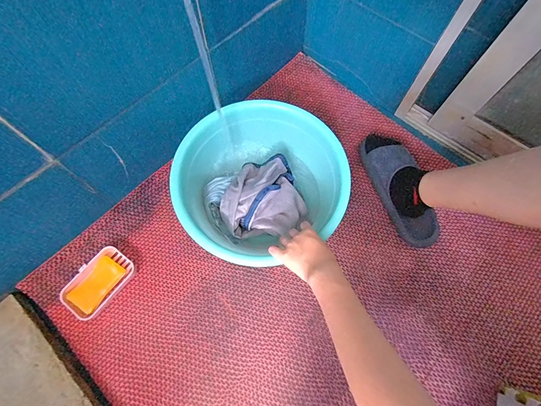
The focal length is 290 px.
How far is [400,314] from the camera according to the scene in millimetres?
590

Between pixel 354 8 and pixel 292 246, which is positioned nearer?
pixel 292 246

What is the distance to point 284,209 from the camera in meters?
0.589

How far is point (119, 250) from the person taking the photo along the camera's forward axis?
616 millimetres

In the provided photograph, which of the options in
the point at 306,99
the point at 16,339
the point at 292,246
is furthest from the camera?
the point at 306,99

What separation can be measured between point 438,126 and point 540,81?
0.633 feet

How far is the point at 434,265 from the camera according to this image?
621 mm

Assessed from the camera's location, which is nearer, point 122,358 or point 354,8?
point 122,358

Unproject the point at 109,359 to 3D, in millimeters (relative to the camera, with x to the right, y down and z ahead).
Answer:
(-304, 295, 550)

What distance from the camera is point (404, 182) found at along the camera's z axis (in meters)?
0.608

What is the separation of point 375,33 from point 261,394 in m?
0.778

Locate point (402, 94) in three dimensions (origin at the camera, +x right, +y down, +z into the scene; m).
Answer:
(0.320, -0.263, 0.704)

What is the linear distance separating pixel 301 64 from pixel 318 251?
0.570 metres

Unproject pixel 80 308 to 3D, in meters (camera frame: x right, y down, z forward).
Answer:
(-0.366, 0.203, 0.561)

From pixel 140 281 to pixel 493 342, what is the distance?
0.705 meters

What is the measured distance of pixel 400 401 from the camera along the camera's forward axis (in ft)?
0.839

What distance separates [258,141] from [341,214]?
0.256 meters

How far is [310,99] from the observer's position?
0.764 meters

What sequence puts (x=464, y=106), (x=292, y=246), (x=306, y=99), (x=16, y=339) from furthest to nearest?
(x=306, y=99) > (x=464, y=106) > (x=16, y=339) > (x=292, y=246)

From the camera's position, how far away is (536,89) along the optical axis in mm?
523

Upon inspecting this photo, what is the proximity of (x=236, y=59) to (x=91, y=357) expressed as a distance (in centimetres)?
75.0

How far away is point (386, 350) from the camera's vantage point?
31.1cm

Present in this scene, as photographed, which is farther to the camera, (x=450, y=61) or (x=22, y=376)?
(x=450, y=61)
